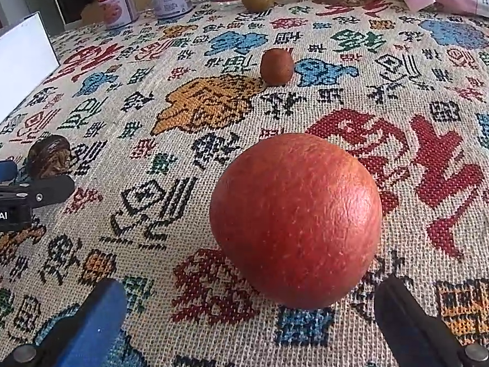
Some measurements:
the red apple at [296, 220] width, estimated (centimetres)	5.9
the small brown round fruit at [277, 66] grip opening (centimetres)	2.9
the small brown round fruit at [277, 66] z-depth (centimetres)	26.4
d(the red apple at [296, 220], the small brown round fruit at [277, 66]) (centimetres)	19.0
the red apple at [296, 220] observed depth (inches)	4.3
